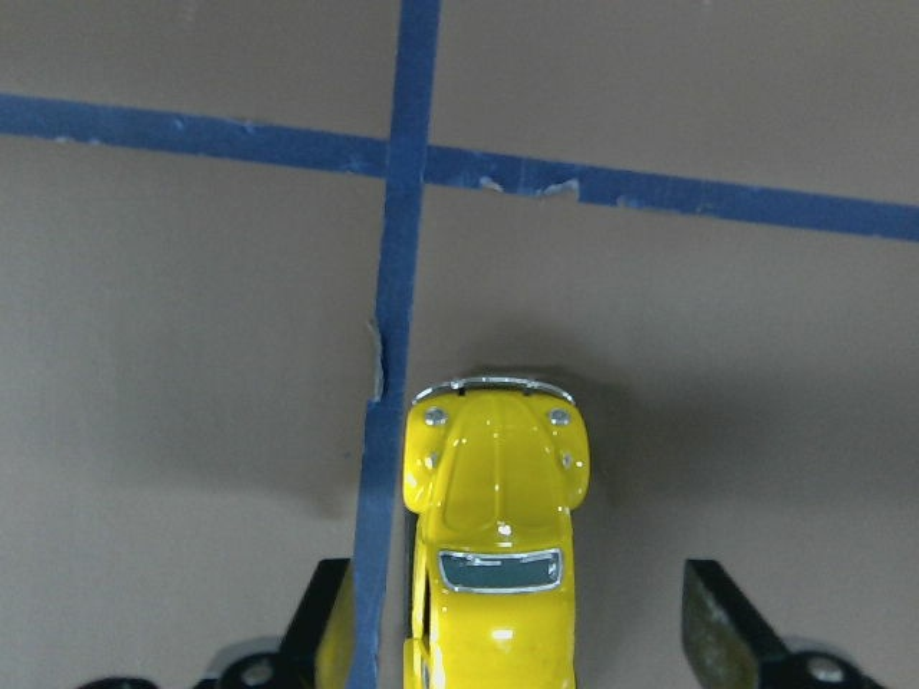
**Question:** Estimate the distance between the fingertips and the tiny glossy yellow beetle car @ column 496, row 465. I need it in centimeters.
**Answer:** 3.0

